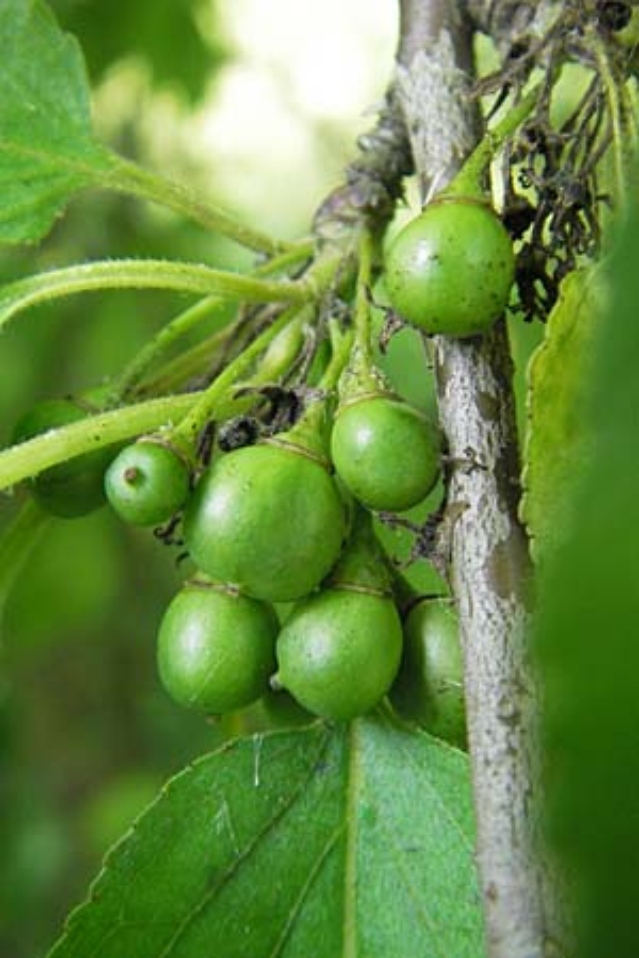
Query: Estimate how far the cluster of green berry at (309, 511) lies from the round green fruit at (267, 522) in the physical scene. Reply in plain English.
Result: About 2 mm apart.
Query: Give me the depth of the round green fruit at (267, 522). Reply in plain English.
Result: Maybe 103 mm.
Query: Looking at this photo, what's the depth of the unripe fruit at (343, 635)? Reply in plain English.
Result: Looks like 105 mm.
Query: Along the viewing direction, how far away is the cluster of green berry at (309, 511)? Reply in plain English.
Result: Estimated at 104 mm.
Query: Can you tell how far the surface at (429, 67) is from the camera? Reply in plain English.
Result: Depth: 120 mm.
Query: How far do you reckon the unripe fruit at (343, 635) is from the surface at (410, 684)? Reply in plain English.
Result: Straight line: 6 mm.
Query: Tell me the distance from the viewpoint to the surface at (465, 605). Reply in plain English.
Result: I'd say 100 mm.
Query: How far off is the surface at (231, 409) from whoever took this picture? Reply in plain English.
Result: Roughly 113 mm.
